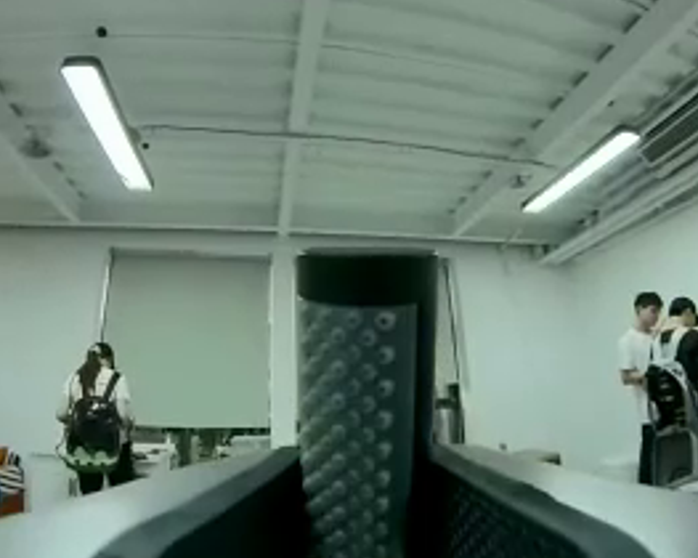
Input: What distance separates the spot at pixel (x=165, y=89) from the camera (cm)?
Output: The camera is 198.5 cm from the spot at pixel (x=165, y=89).
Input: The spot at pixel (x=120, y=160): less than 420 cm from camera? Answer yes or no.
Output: Yes
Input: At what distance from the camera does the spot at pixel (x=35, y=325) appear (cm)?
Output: I'd estimate 296.2 cm.
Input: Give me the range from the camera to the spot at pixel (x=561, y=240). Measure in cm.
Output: Maybe 405.9 cm.
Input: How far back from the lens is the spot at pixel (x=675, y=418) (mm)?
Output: About 1861 mm.
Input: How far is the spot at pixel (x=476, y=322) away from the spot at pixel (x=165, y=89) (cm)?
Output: Somewhere around 332.7 cm.
